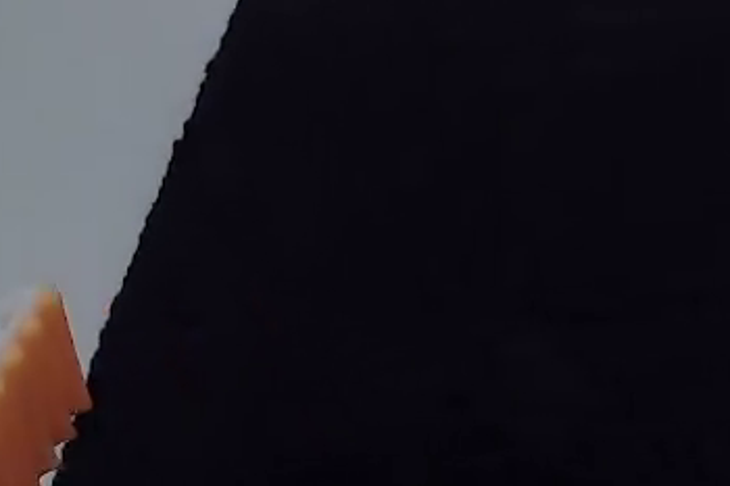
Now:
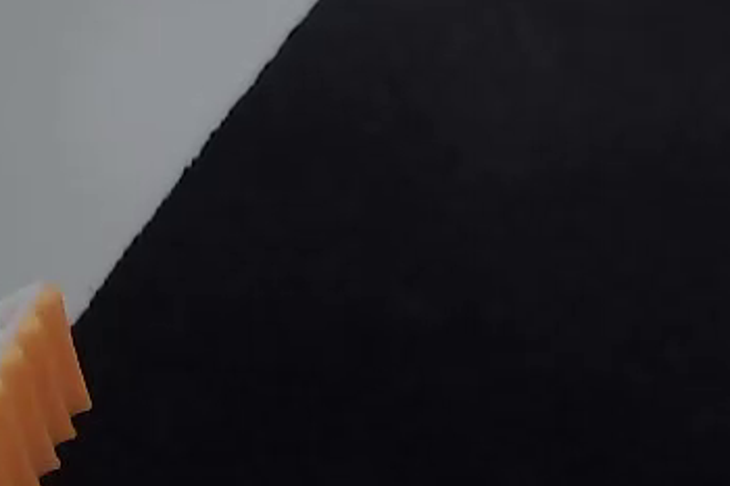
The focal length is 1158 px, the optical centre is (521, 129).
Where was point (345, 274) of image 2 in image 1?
[440, 301]
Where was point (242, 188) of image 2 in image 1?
[259, 159]
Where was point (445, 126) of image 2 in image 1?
out of view
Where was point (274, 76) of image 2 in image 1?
out of view
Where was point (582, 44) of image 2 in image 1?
out of view
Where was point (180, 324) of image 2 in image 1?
[193, 468]
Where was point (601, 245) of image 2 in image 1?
out of view
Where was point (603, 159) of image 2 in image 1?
out of view
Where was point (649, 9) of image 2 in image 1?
out of view
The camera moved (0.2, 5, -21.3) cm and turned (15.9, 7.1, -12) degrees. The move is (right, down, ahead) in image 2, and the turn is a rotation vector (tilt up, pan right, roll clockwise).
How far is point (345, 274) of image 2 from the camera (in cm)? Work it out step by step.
Same point in image 1: (440, 301)
Lens distortion: small
Without the rotation = (440, 301) rotated by (-15.9, -7.1, 12) degrees = (207, 618)
Parallax in y = 618 - 274 = 344 px
Pixels from centre = 618 - 129 = 489 px
Depth = (focal length * move down - pixels from centre * move ahead) / parallax = (1158 * 5 - 489 * (-21.3)) / 344 = (5790 - (-10415.7)) / 344 = 16205.7 / 344 = 47.1 cm
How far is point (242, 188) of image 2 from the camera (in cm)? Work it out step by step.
Same point in image 1: (259, 159)
Lens distortion: too large to triangulate
Depth by eye ~ 52.2 cm
